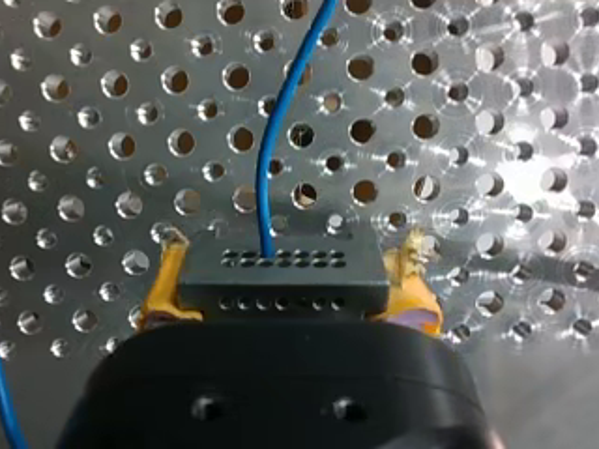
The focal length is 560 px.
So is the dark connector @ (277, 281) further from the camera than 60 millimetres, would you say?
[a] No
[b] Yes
b
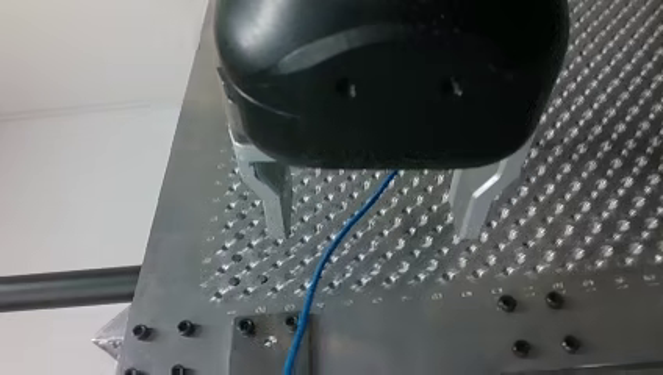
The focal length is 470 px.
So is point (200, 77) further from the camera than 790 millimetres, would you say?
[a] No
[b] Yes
a
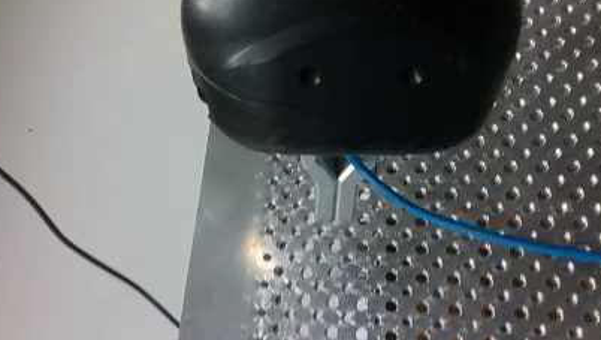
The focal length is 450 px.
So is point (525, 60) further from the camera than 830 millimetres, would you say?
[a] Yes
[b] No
b
